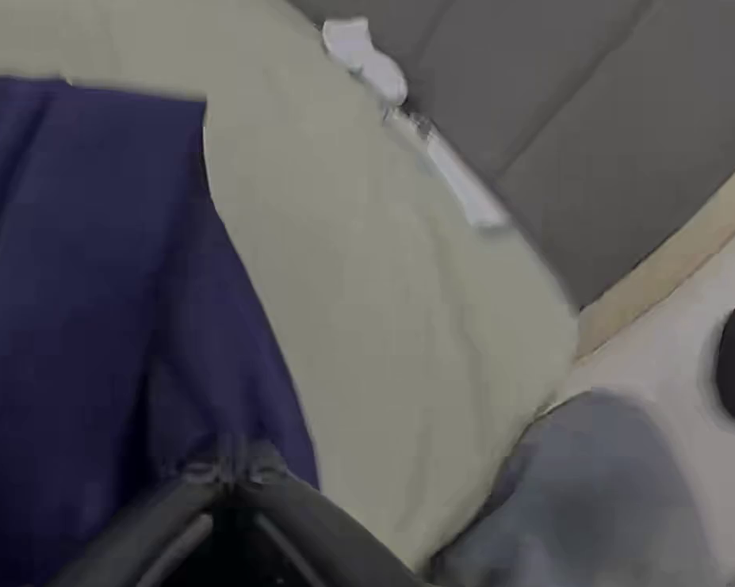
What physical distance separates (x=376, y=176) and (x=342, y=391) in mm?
188

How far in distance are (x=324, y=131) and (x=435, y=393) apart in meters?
0.207

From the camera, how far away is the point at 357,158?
0.333 meters

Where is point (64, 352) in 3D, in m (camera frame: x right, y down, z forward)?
(-0.073, 0.016, 0.092)

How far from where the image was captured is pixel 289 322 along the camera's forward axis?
0.650 ft

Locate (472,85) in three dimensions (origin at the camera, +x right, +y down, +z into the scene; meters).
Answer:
(0.121, -0.213, 0.443)

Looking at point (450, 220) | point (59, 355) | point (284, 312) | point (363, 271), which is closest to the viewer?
point (59, 355)

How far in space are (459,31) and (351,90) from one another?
14.3cm

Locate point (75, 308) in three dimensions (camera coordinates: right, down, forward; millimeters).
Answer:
(-74, 5, 98)

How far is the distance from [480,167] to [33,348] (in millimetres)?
454

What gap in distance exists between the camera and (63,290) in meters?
0.098

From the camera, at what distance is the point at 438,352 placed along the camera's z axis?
0.870 feet

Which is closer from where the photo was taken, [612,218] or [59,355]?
[59,355]

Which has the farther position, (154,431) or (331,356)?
(331,356)

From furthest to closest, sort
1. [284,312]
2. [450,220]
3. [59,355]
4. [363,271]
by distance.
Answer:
[450,220] > [363,271] > [284,312] > [59,355]

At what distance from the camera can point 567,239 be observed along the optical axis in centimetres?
43.1

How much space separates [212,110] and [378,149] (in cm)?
15.7

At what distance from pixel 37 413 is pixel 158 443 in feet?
0.099

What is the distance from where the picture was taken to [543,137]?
16.48 inches

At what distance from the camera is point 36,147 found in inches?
4.32

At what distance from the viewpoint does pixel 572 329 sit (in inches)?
16.70

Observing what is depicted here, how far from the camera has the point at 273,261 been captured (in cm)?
21.6

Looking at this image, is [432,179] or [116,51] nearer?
[116,51]
